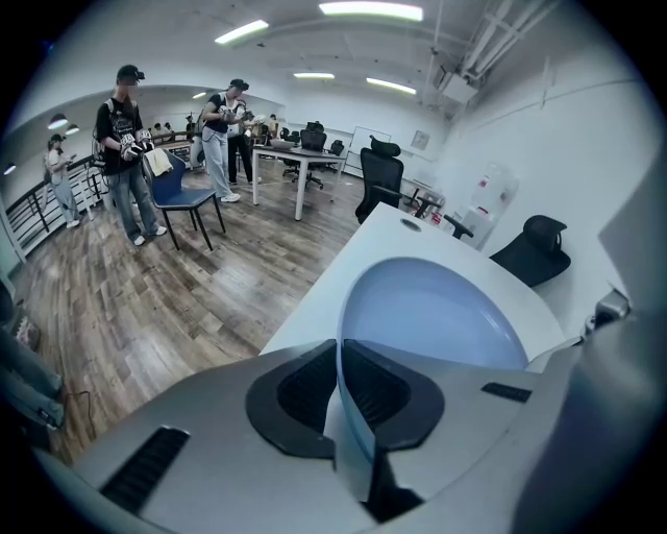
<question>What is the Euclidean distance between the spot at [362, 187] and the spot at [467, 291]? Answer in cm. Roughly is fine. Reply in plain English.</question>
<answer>Somewhere around 447 cm.</answer>
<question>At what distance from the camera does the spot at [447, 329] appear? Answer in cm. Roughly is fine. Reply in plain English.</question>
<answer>16 cm, roughly.</answer>
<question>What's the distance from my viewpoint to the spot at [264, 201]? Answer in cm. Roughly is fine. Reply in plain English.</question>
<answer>About 204 cm.</answer>
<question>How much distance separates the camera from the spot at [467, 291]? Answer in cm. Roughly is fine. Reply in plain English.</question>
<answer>The camera is 18 cm from the spot at [467, 291].</answer>
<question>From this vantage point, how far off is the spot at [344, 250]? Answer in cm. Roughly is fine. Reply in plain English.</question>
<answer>About 23 cm.</answer>
